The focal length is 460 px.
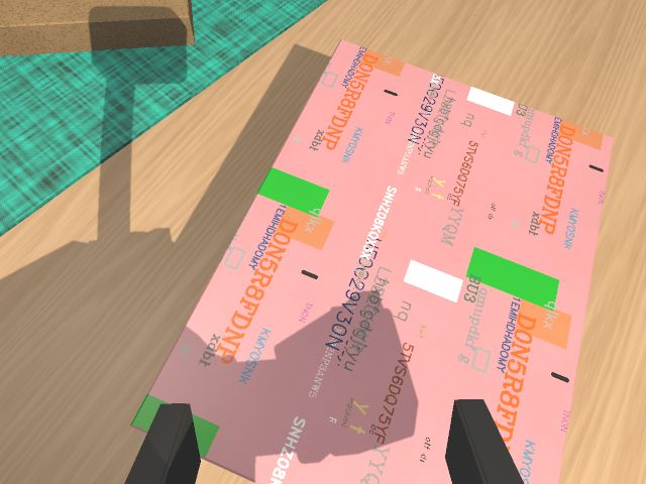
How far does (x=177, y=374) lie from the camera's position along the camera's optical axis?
0.539 feet

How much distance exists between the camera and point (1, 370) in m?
0.228

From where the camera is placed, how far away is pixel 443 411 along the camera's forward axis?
166mm

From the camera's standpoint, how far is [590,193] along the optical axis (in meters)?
0.211

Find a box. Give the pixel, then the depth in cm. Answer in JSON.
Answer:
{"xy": [396, 285], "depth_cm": 18.5}

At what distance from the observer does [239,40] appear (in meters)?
0.326

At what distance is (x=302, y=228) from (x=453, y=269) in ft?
0.212

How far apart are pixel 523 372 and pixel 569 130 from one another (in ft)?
0.405

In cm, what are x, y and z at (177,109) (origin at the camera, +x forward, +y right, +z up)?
(30.1, -9.5, 8.7)

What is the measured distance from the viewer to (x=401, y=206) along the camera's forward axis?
200 mm

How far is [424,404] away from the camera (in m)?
0.167

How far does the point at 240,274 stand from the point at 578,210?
0.496ft

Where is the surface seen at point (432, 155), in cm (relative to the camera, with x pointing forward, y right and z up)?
(21.2, 5.0, 4.0)

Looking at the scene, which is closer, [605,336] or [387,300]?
[387,300]

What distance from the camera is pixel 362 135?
0.213 metres

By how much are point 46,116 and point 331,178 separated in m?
0.202

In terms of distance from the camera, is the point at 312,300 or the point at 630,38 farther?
the point at 630,38

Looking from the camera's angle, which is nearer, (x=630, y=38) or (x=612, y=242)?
(x=612, y=242)
